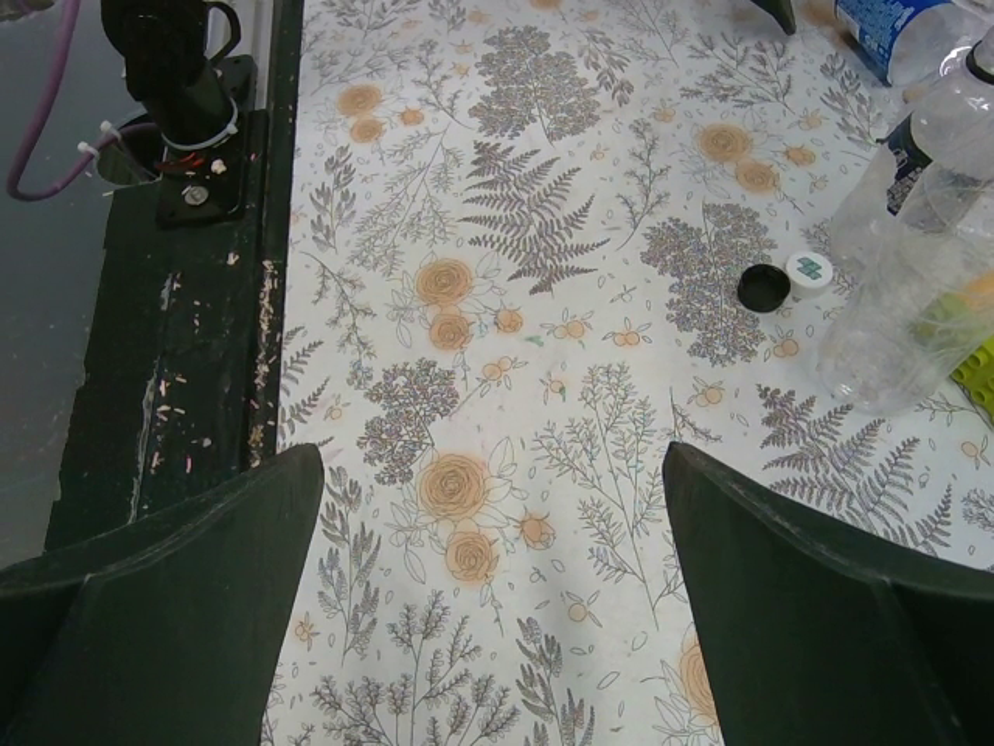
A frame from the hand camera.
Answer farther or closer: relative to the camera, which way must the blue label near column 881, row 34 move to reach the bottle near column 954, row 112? closer
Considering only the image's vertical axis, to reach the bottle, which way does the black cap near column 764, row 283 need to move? up
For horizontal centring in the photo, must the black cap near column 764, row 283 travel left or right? left
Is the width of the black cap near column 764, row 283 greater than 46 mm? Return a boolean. false
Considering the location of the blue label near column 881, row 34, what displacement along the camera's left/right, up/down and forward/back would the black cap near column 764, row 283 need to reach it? right by 107 mm / up by 188 mm / forward by 49 mm
